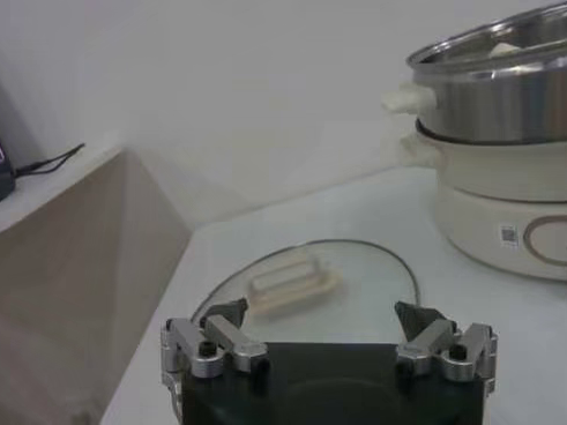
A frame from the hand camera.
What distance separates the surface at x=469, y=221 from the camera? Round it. about 38 centimeters
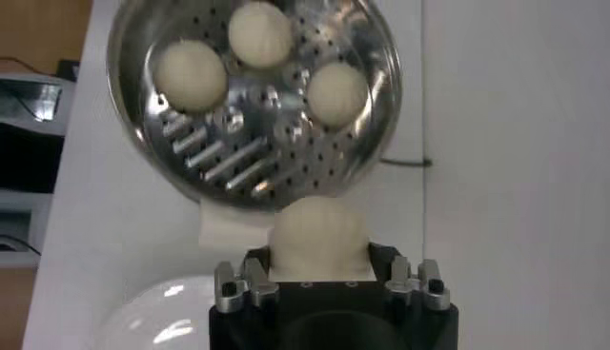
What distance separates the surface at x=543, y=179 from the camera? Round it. about 33 centimeters
